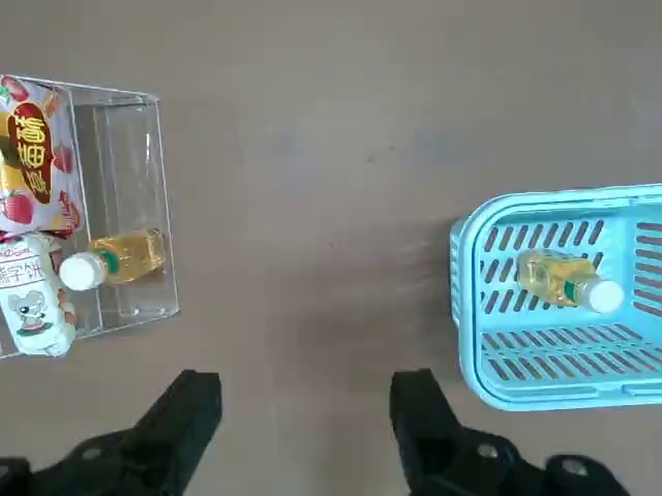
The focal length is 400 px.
> So which is further, the surface at (89, 319) or the white packet at (32, 296)?
the surface at (89, 319)
> Tell me if the surface at (202, 349) is beyond 28 centimetres from the camera. (Y/N)
Y
> How much distance separates the camera from the surface at (520, 88)? Round it. Don't use digits.
fifty-five centimetres
> How long would a straight line from the surface at (202, 349) to the surface at (106, 394) be? Round it. Don't use digits.
seventeen centimetres
> Distance of the surface at (403, 271) from the lens? Round it. Don't use digits.
fifty-nine centimetres
> Checking: how far is the white packet at (32, 296) from the surface at (89, 319)? Round it. Don't use digits.
seventeen centimetres
> Tell me the distance from the camera to the surface at (441, 322). Round it. Don't use digits.
sixty centimetres
